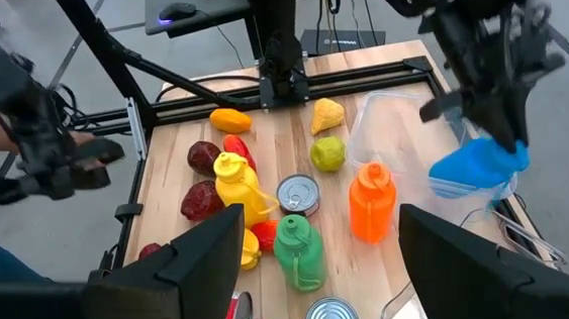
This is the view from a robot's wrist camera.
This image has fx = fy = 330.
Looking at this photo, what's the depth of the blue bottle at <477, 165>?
45.9 centimeters, roughly.
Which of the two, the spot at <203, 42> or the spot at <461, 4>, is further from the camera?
the spot at <203, 42>
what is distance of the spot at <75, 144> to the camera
About 46.9 centimeters.
